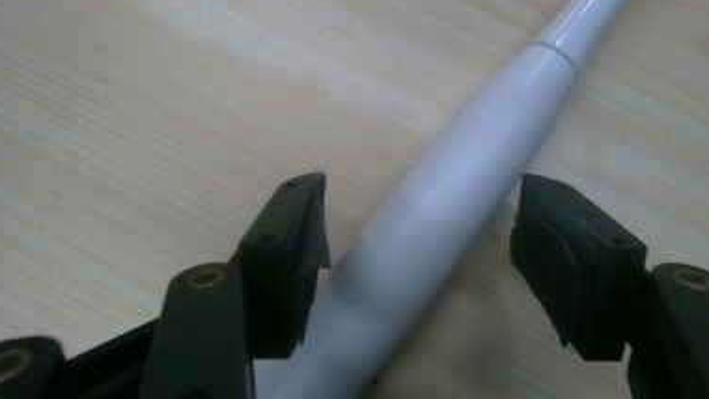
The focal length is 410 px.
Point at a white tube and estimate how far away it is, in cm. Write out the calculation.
Position in the image: (430, 220)
Endpoints: (428, 153), (497, 208)
Apparent size = sqrt((497 - 428)^2 + (208 - 153)^2) = 88 px
Real size ≈ 2.5 cm
Distance from the camera = focal length * real size / apparent size = 410 * 2.5 / 88 = 11.6 cm
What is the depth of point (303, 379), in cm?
9.0
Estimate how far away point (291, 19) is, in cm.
13.6
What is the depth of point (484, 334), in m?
0.122
